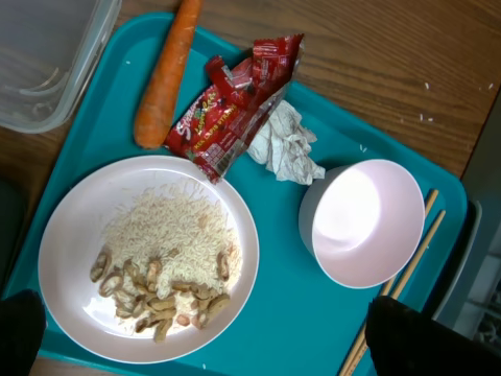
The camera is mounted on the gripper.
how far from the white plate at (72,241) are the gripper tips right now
8.4 in.
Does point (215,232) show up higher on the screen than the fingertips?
Yes.
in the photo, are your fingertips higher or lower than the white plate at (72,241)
Lower.
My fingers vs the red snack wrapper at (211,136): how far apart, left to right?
0.2 in to the right.
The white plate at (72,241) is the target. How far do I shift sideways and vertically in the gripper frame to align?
4.3 in to the left, 3.5 in down.
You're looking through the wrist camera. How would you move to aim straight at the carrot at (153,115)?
1.6 in to the left, 0.3 in up.
